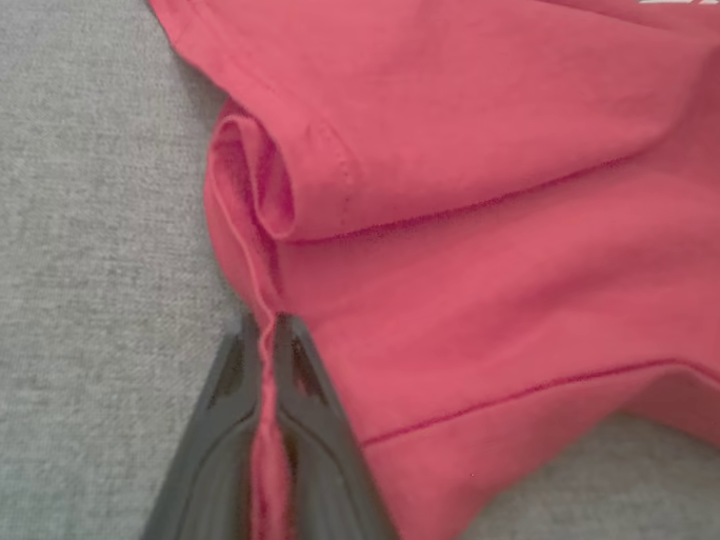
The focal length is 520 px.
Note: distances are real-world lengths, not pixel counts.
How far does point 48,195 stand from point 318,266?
6.1 centimetres

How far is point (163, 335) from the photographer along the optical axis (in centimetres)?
9.1

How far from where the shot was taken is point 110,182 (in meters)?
0.110

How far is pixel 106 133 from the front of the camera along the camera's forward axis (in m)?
0.119

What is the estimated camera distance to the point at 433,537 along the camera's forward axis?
8.2cm

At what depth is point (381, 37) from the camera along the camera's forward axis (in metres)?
0.157

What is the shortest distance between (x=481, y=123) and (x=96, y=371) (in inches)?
4.39

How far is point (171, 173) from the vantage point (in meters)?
0.117

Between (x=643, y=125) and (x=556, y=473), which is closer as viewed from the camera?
(x=556, y=473)

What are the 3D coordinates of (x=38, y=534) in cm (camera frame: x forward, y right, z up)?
(6.6, -4.6, -3.9)

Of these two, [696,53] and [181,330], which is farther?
[696,53]

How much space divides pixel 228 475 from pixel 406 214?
0.236 ft

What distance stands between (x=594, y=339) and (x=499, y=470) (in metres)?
0.036

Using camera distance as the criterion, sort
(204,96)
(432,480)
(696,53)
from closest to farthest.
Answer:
1. (432,480)
2. (204,96)
3. (696,53)

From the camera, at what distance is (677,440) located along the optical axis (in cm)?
11.2

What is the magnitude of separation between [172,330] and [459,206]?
0.072 m

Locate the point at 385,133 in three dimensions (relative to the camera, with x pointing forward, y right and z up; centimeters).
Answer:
(12.7, 0.6, 3.3)

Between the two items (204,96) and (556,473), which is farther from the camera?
(204,96)

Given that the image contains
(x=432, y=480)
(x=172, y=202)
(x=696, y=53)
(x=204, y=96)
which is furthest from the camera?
(x=696, y=53)

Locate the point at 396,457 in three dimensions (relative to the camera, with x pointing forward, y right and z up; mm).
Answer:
(87, 6, -31)

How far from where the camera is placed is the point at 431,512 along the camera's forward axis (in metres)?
0.083

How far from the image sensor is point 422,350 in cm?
10.5

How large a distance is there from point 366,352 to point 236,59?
0.294 ft
